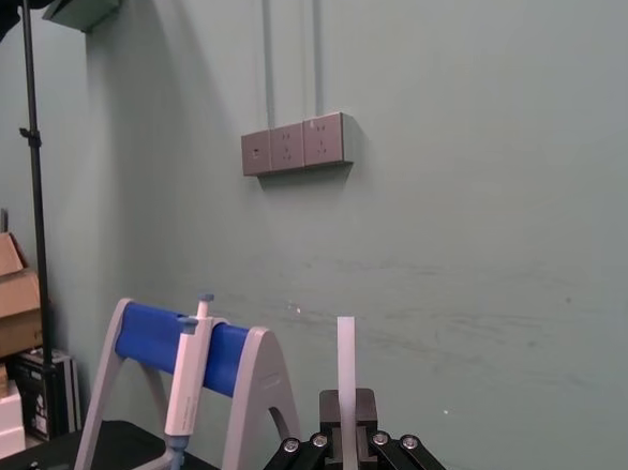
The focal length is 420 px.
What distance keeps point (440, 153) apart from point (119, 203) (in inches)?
41.19

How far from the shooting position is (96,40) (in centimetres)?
137.4

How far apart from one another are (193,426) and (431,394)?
427mm

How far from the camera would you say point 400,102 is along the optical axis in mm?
716

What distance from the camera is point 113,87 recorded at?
132.5cm

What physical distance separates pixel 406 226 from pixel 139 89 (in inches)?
36.37

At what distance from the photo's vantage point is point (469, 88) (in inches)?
25.29

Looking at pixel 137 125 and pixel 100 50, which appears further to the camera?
pixel 100 50

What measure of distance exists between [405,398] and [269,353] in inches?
16.24

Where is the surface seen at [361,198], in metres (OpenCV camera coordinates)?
(0.087, -0.066, 0.772)

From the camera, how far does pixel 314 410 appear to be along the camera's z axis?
2.837ft

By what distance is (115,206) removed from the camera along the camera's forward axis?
4.426ft

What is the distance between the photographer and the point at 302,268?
86.8 centimetres

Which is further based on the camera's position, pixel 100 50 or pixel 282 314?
pixel 100 50

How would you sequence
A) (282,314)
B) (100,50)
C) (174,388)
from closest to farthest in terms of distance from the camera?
1. (174,388)
2. (282,314)
3. (100,50)

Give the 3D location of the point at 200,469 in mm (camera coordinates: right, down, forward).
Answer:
(-175, 364, 640)

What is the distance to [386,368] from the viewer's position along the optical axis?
75.5cm

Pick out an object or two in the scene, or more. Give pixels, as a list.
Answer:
- rod (346, 388)
